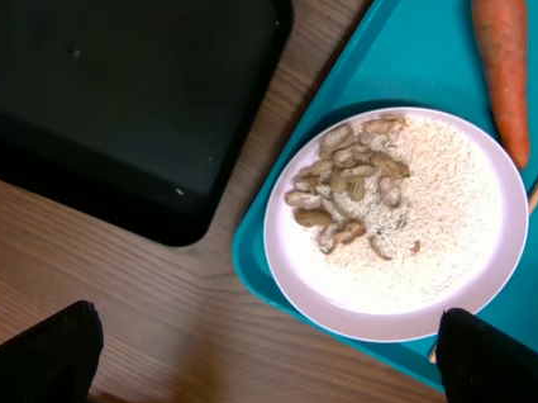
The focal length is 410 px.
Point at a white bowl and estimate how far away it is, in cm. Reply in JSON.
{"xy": [372, 327], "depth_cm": 32.7}
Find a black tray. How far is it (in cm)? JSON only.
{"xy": [71, 63], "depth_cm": 28.5}
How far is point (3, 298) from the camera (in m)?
0.358
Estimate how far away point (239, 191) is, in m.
0.314
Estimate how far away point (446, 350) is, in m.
0.091
